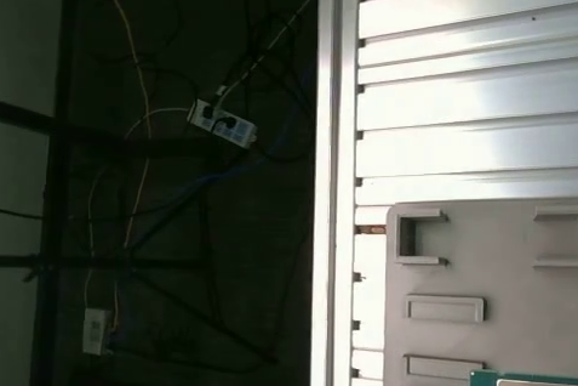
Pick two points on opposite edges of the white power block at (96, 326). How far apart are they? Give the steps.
True size ≈ 14.6 cm
Opposite edges: (93, 355), (98, 309)
Apparent size = √((98 - 93)² + (355 - 309)²) = 46 px
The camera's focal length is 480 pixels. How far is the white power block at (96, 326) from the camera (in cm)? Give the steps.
Distance = focal length · true size / apparent size = 480 · 14.6 / 46 = 152.3 cm
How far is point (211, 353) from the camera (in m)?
1.317
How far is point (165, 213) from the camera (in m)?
1.413
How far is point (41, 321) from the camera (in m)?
1.500
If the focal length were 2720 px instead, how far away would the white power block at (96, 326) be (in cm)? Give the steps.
Distance = focal length · true size / apparent size = 2720 · 14.6 / 46 = 863.3 cm
